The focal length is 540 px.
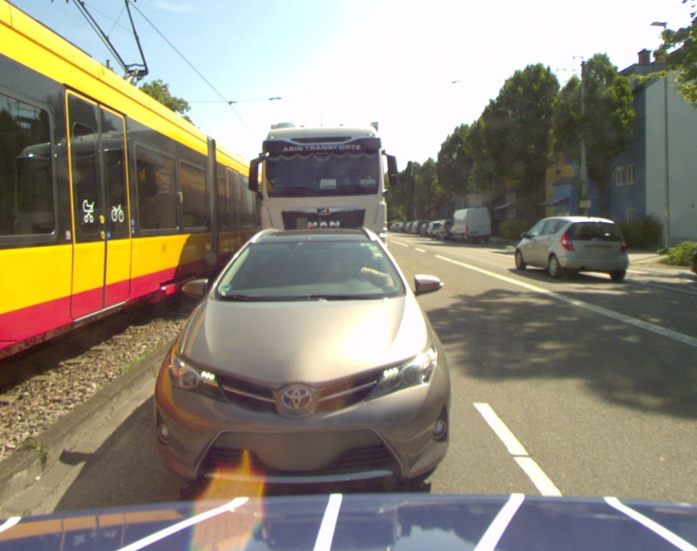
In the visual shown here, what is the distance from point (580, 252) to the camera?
1208cm

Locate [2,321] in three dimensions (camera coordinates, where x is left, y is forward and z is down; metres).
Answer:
(2.82, 4.35, 0.36)

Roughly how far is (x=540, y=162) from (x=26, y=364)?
41847 millimetres

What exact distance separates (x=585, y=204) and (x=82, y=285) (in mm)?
30609

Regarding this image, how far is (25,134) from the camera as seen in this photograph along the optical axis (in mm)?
4703

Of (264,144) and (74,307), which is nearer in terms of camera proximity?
(74,307)

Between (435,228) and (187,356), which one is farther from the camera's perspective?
(435,228)

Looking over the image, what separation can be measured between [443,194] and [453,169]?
9.78 metres

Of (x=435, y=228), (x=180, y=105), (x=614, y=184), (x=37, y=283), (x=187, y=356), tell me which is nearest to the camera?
(x=187, y=356)

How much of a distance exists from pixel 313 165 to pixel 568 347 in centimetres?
542

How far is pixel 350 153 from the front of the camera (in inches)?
391

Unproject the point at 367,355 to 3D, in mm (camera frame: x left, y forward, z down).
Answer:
(-113, 3336, 471)

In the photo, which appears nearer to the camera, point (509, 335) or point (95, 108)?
point (95, 108)

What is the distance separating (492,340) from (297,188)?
5781 mm

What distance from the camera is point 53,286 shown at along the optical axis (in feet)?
16.6

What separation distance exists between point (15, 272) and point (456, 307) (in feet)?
23.6

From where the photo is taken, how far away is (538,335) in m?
7.63

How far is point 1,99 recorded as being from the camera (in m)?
4.21

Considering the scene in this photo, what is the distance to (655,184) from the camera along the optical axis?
31.0 meters

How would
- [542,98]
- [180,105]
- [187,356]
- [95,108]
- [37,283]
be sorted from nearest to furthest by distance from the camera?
[187,356], [37,283], [95,108], [542,98], [180,105]

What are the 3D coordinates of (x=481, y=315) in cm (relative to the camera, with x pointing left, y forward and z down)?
(-222, 918, 64)

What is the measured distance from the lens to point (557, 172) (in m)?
43.9

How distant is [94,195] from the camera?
18.7 ft
